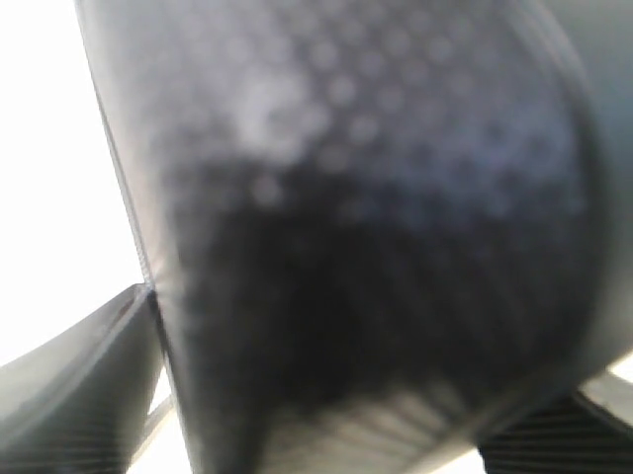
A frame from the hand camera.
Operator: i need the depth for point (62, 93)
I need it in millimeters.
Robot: 402 mm
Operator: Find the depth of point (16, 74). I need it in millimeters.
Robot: 439 mm
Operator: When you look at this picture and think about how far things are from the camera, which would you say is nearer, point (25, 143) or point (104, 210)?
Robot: point (104, 210)
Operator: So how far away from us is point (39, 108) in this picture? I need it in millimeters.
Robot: 414 mm
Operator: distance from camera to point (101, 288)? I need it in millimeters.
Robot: 309 mm
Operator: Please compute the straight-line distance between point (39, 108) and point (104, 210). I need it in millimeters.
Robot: 150 mm
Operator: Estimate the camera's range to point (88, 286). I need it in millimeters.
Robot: 316 mm
